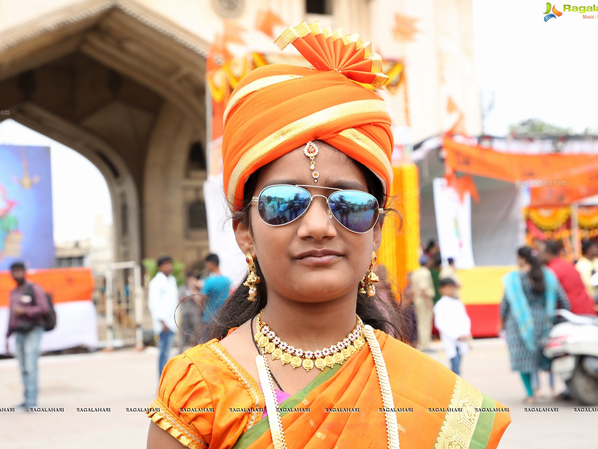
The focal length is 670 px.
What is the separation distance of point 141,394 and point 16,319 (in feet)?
5.11

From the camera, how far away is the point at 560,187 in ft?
40.4

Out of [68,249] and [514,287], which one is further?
[68,249]

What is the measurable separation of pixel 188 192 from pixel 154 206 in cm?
121

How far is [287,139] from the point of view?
49.8 inches

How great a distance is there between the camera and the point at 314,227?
1240 mm

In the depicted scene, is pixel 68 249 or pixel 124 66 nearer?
pixel 124 66

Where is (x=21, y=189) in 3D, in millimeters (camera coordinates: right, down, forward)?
(-5321, -668, 12709)

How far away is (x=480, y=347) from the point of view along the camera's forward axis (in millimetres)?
10568

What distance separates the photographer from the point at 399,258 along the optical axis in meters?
9.36

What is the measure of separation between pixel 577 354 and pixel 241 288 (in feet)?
15.5

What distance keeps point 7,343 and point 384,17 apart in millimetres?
10462

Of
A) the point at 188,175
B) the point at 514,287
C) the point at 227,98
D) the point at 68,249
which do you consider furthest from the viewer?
the point at 68,249

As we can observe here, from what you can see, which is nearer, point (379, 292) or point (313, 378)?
point (313, 378)

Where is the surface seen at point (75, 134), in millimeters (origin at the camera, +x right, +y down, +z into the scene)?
(-6842, -2746, 20276)

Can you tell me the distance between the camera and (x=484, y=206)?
13.9m

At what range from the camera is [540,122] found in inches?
1098

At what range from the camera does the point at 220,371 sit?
1.25m

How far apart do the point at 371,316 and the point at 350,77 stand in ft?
1.90

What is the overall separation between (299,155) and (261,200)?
0.11m

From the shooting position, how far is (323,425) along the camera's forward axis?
1226 mm

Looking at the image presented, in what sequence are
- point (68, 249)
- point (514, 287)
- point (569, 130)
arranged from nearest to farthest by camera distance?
point (514, 287) < point (569, 130) < point (68, 249)

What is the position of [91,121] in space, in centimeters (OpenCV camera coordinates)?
(-647, -320, 2073)
